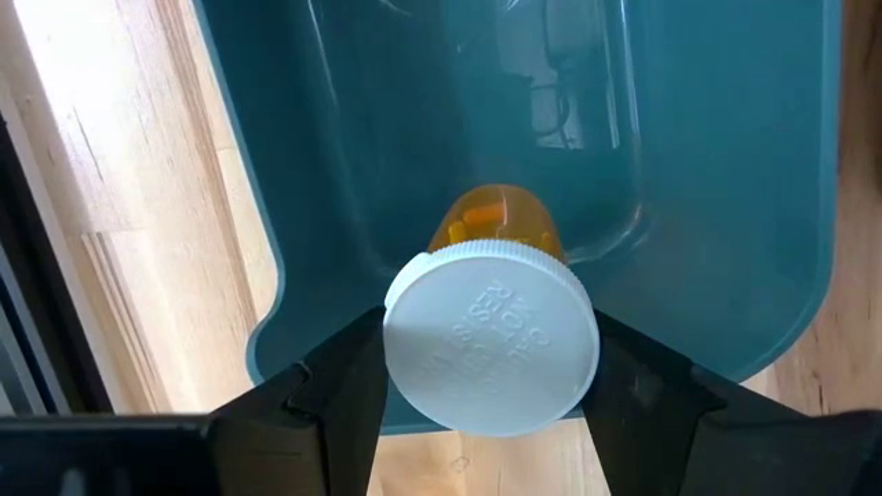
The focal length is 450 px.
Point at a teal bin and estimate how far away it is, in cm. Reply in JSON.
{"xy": [644, 108], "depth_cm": 15.8}
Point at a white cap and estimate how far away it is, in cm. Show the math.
Position in the image: (491, 338)
Endpoints: (385, 338), (598, 338)
Size in pixels = 598 - 385 = 213 px
True size ~ 4.2 cm
Depth = focal length * true size / size in pixels = 450 * 4.2 / 213 = 8.9 cm
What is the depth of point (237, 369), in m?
0.216
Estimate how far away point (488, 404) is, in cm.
9.3
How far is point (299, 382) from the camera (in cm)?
6.7
